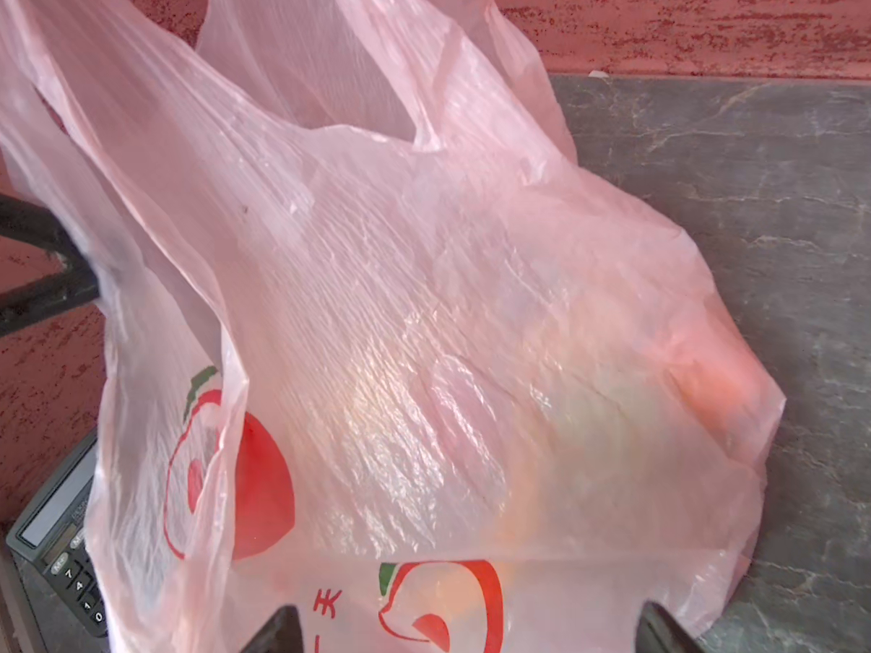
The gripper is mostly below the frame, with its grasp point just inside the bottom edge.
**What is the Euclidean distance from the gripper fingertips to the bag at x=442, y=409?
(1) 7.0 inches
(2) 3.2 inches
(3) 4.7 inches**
2

